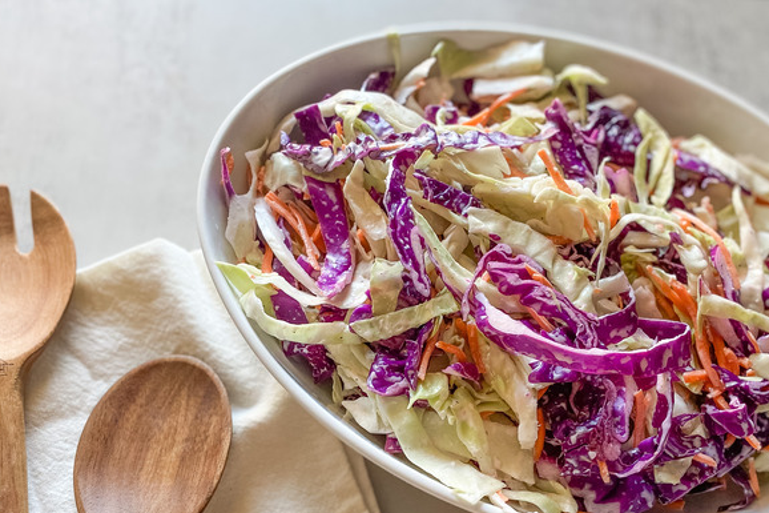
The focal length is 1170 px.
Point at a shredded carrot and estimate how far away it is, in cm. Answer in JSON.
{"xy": [296, 224], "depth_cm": 47.2}
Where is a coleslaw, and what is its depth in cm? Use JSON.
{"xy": [547, 285], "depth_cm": 44.8}
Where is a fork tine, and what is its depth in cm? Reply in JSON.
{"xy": [0, 217], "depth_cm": 48.8}
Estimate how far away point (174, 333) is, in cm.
49.4
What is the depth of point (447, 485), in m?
0.43
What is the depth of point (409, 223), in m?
0.45
